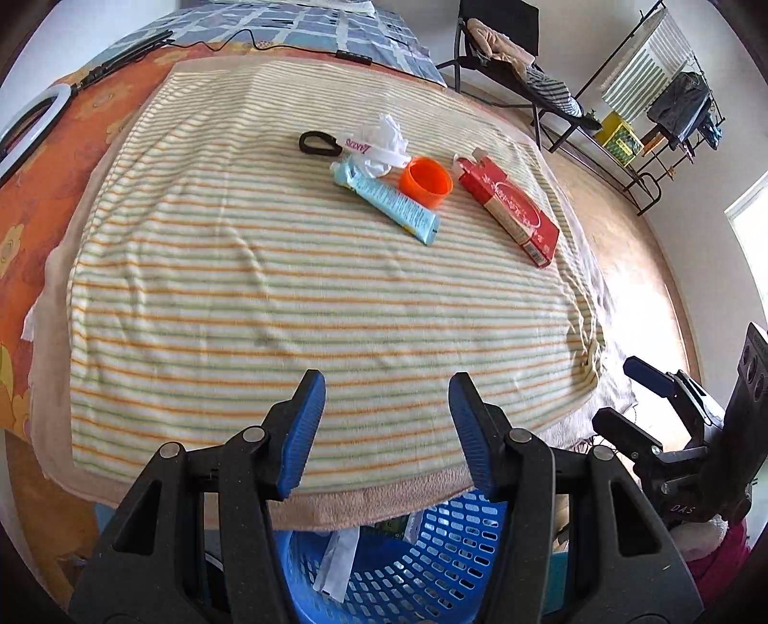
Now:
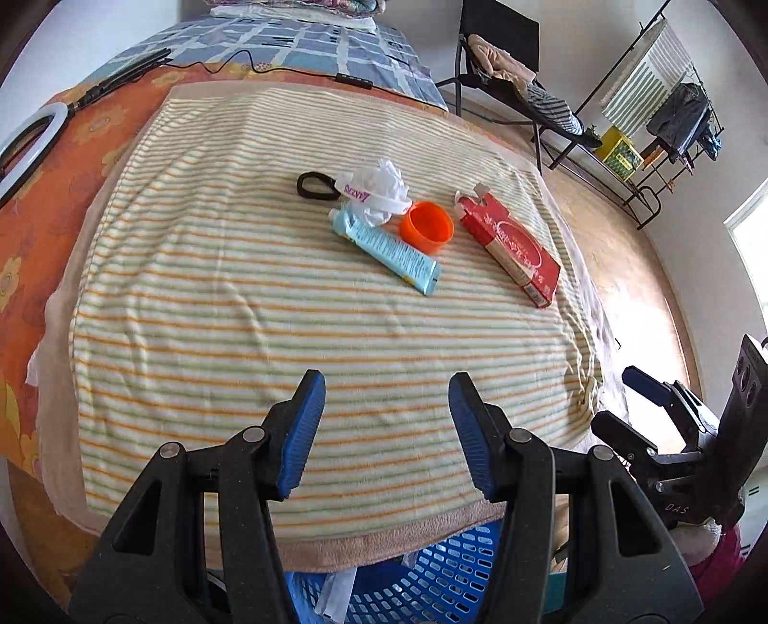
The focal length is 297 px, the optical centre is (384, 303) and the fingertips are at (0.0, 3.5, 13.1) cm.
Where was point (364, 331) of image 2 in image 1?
[364, 273]
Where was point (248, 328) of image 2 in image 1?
[249, 268]
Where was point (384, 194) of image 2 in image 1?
[383, 147]
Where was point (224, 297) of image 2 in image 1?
[226, 240]
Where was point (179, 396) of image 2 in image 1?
[175, 337]
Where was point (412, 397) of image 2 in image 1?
[414, 340]
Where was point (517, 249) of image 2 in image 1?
[515, 208]
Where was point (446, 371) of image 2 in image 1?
[447, 317]
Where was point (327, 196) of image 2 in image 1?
[328, 151]
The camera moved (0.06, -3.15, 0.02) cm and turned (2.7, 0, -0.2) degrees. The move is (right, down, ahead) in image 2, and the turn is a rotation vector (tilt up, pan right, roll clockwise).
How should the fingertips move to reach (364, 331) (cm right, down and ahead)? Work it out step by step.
Same point in image 1: (364, 273)
Lens distortion: small
With the camera's turn undone = (364, 273) rotated by (-2.7, 0, 0.2) degrees = (364, 287)
Shift in y = 287 - 331 = -44 px
Pixels from centre = 287 - 303 = -16 px
Depth = (focal length * move down - pixels from centre * move ahead) / shift = (297 * (-3.15) - (-16) * 0.02) / (-44) = (-935.55 - (-0.32)) / (-44) = -935.23 / (-44) = 21.3 cm
Right of the camera = (x - centre x) * depth / focal length = (364 - 384) * 21.3 / 297 = -1.4 cm
Down from the camera = (y - centre y) * depth / focal length = (331 - 303) * 21.3 / 297 = 2.0 cm
From the fingertips = (right, down, depth) - fingertips = (-1.4, 2.0, 21.3) - (0.0, 3.5, 13.1) = (-1.4, -1.5, 8.2) cm
If I closed now, would that point be between the fingertips? no
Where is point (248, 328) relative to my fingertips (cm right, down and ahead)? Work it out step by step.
Same point in image 1: (249, 268)
Lens distortion: too large to triangulate
Depth: about 18.3 cm
Right of the camera: about -9.1 cm
Down from the camera: about 1.7 cm
From the fingertips = (right, down, depth) - fingertips = (-9.1, 1.7, 18.3) - (0.0, 3.5, 13.1) = (-9.1, -1.8, 5.2) cm
If I closed now, would that point be between the fingertips? no
